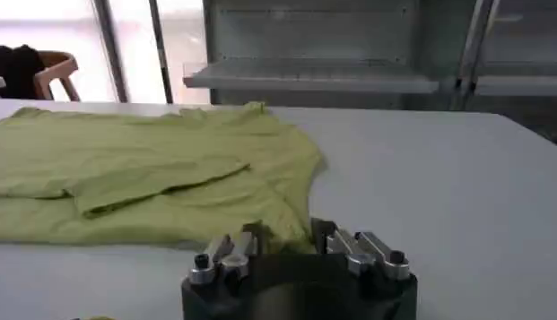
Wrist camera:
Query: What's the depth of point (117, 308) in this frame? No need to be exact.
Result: 18 centimetres.
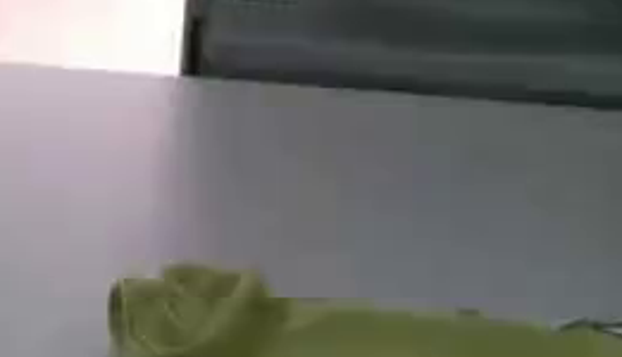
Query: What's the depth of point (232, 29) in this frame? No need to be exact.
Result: 123 centimetres.
